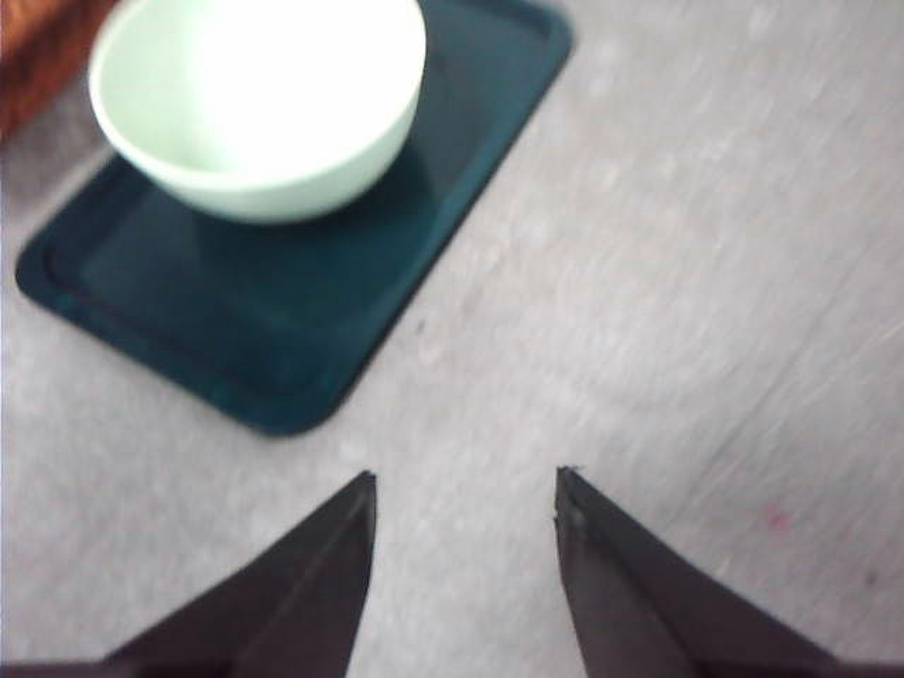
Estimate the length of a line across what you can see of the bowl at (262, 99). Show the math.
True size ≈ 12.1 cm
Opposite edges: (93, 112), (414, 112)
Size in the image = 414 - 93 = 321 px
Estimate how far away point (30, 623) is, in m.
0.227
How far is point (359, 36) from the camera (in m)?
0.293
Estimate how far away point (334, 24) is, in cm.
29.8
